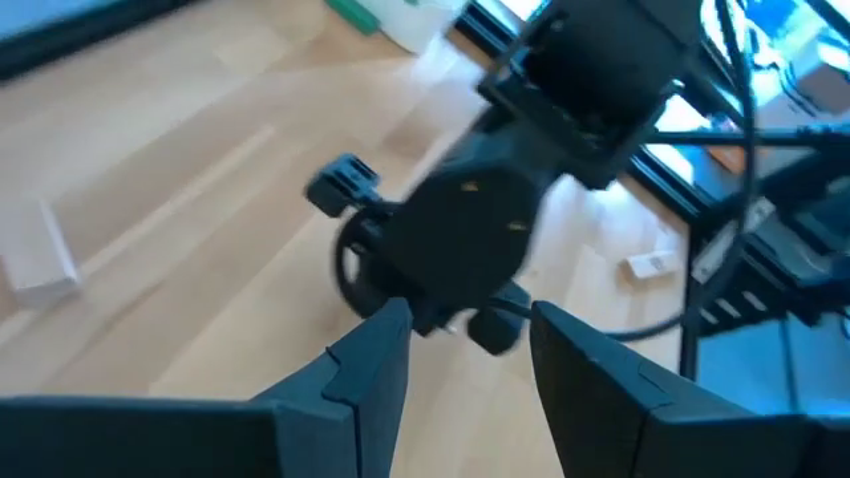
Question: How far from the tips of my gripper is the pale wooden block at x=40, y=266 (millimeters)? Just the number.
Answer: 301

